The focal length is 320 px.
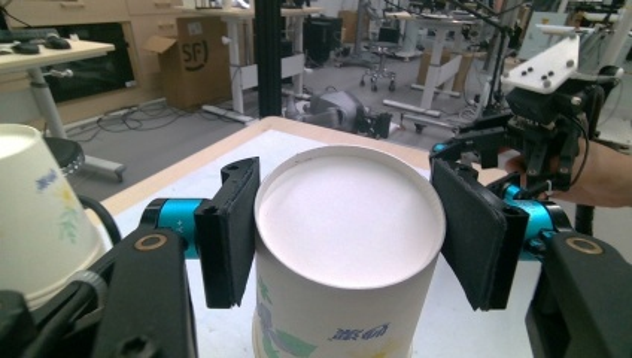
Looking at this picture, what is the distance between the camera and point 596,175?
0.304 metres

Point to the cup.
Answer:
(339,252)

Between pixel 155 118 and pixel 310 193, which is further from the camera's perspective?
pixel 155 118

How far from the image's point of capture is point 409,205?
0.277ft

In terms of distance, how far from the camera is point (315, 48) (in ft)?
13.821

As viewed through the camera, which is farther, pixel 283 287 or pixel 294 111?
pixel 294 111

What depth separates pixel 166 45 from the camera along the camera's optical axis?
7.477ft

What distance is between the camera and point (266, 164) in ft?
1.817

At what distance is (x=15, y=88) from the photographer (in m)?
1.449

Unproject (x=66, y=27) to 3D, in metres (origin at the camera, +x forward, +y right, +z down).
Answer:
(2.067, -1.605, -0.967)

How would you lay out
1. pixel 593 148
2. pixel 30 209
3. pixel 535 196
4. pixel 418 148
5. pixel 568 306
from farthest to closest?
pixel 418 148
pixel 593 148
pixel 535 196
pixel 30 209
pixel 568 306

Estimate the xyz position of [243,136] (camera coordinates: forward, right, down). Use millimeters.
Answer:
(689, -152, -87)

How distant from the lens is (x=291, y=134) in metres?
0.697

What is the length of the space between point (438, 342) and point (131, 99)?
288.9 cm

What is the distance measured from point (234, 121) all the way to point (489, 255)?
2.486m

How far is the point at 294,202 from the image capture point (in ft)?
0.276

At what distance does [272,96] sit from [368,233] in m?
1.452

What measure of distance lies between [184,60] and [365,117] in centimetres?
138.8
